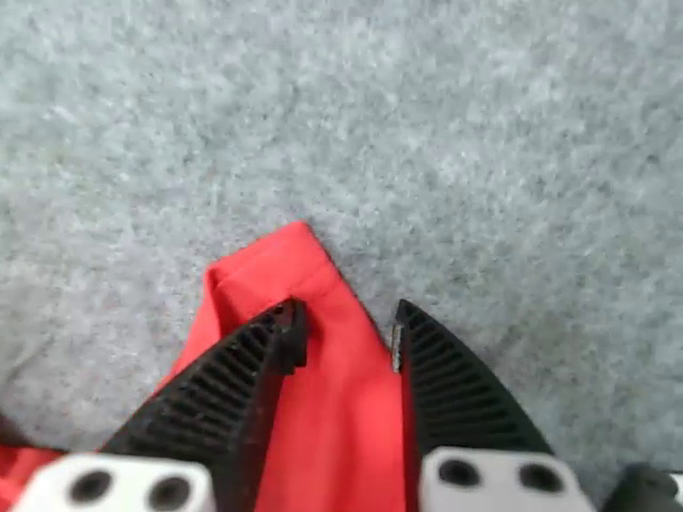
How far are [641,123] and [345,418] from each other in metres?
0.099

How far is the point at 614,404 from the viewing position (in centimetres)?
12.9

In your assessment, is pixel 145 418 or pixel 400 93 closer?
pixel 145 418

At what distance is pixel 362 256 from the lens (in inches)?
4.66

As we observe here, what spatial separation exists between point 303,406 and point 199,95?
81 mm

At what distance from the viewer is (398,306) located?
0.120m

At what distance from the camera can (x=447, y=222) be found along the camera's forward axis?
11.6cm

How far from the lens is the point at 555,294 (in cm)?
12.1

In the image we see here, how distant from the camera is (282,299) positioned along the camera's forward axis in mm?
119

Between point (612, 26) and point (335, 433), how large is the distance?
115 millimetres

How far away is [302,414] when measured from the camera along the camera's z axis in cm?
12.7

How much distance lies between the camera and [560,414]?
13.0 cm

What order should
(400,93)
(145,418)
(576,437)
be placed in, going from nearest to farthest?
(145,418)
(400,93)
(576,437)

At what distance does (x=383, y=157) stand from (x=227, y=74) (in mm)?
39

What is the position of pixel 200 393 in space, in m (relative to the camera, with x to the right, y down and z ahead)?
(-0.026, 0.027, 0.093)

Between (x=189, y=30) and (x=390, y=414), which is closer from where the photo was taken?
(x=189, y=30)

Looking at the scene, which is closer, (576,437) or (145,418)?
(145,418)

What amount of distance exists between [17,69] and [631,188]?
0.141 m

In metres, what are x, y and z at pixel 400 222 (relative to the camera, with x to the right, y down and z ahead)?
(0.016, -0.007, 0.116)

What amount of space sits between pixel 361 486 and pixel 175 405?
0.064 metres

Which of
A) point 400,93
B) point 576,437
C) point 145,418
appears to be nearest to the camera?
point 145,418

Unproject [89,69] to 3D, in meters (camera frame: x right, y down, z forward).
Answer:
(-0.054, -0.040, 0.107)

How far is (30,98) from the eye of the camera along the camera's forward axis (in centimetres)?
10.9
